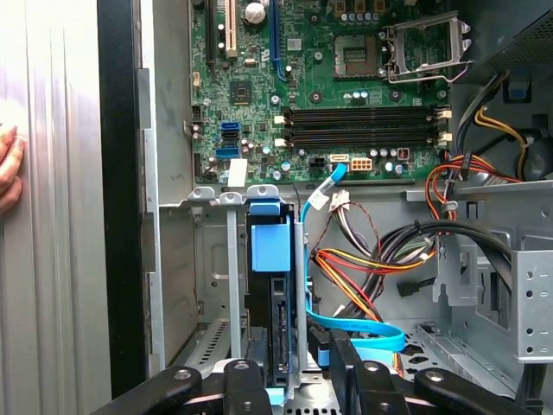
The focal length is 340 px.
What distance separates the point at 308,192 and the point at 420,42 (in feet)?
0.57

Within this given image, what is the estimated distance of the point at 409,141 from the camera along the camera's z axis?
317mm

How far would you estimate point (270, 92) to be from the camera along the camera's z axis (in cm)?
32.5

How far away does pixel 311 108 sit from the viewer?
32.2 centimetres

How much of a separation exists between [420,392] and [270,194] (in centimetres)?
11.6

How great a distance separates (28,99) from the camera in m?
0.35

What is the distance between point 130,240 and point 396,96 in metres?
0.27

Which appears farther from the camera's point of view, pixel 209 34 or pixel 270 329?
pixel 209 34

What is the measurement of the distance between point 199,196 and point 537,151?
1.071 ft

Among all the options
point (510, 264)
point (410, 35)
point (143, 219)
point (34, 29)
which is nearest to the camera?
point (143, 219)

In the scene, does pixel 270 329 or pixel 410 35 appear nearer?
pixel 270 329

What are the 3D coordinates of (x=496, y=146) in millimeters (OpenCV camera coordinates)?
(213, -64, 328)

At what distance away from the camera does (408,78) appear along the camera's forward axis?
1.036ft

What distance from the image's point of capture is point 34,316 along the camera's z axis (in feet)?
1.18

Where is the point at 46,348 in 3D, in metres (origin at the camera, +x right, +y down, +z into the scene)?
(-0.245, 0.146, 0.360)

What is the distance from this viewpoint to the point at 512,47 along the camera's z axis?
25.3 centimetres

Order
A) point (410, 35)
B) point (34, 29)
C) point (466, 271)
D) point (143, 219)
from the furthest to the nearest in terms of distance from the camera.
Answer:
1. point (34, 29)
2. point (410, 35)
3. point (466, 271)
4. point (143, 219)

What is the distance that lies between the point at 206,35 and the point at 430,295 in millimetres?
334

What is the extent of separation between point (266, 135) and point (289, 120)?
27 millimetres

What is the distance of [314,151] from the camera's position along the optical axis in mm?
324

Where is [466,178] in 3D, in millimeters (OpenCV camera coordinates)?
(159, -28, 285)

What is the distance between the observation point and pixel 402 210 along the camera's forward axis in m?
0.34

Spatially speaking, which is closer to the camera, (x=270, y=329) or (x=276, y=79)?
(x=270, y=329)
